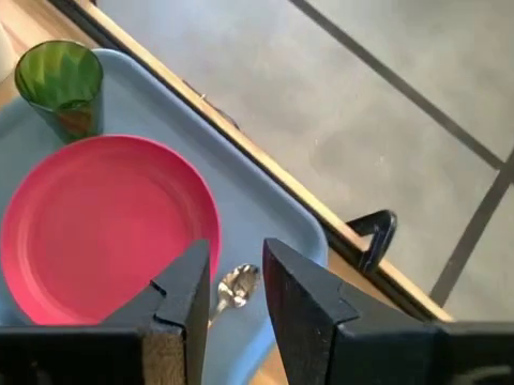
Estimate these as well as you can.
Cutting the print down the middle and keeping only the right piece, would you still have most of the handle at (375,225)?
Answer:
Yes.
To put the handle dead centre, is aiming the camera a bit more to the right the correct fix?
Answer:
Yes.
